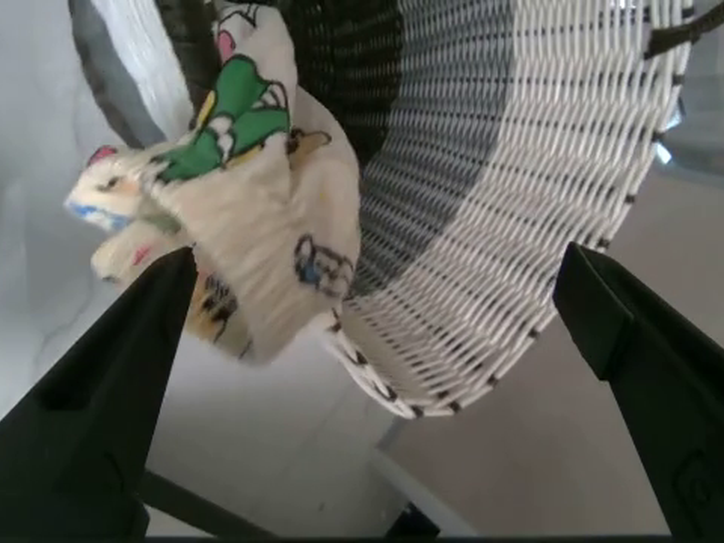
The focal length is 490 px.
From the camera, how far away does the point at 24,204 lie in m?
0.523

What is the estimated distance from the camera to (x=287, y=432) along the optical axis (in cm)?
84.3

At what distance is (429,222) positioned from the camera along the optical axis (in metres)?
0.459

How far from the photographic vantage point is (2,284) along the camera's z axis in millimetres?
532

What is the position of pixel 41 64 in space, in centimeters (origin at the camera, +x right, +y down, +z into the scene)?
(-33.9, -22.0, 49.7)

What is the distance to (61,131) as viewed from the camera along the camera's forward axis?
0.524 meters

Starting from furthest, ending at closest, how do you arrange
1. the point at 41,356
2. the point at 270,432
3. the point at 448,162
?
the point at 270,432 > the point at 41,356 > the point at 448,162

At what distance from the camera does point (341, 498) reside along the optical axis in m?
0.977

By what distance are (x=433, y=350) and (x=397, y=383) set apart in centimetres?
5.2

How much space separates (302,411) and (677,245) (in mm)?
733

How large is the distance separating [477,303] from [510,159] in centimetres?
13.3

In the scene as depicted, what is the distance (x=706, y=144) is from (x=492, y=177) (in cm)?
98.1

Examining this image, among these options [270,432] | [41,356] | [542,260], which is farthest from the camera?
[270,432]

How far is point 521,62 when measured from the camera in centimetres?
41.6

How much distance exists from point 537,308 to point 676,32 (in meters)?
0.199

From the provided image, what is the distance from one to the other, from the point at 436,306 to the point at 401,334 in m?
0.037

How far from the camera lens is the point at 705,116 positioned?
1116 millimetres

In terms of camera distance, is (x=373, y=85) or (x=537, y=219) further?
(x=373, y=85)

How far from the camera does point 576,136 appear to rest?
14.98 inches

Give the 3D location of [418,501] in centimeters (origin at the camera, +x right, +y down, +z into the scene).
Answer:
(10.2, 41.5, 88.1)

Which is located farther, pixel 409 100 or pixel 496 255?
pixel 409 100

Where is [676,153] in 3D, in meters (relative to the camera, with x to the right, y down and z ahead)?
(0.750, -0.282, 1.186)

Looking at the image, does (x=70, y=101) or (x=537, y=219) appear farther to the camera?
(x=70, y=101)
